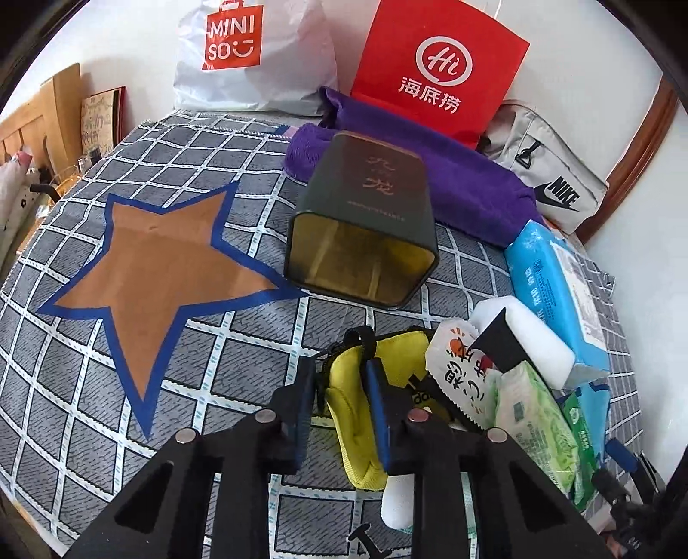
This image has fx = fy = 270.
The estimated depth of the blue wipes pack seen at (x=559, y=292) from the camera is 16.6 cm.
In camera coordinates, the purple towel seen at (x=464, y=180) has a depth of 31.9 cm.
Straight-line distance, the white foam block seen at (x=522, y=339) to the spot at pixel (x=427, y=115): 36.4 cm.
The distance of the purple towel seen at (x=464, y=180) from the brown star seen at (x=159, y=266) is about 37.3 cm.
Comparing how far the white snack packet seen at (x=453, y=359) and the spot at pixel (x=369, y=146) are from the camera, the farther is the spot at pixel (x=369, y=146).
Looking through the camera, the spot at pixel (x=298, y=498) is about 10.1 cm away.
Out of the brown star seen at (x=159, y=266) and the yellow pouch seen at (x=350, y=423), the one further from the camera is the brown star.
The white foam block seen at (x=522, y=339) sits 13.1 cm from the camera.
